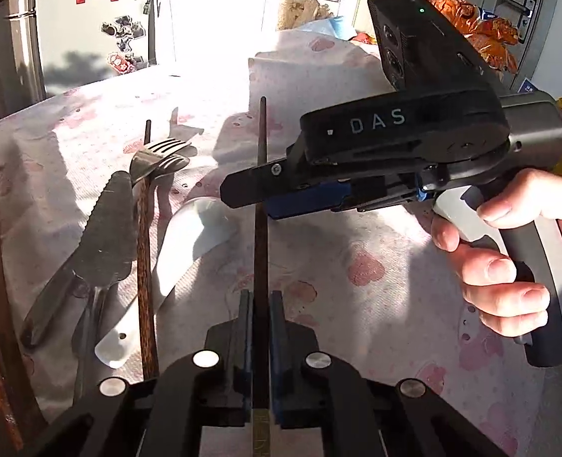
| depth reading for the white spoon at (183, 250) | 7 inches |
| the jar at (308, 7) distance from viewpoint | 15 inches |
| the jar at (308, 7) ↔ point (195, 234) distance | 16 inches |
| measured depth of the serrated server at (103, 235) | 6 inches |
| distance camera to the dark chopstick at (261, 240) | 6 inches |
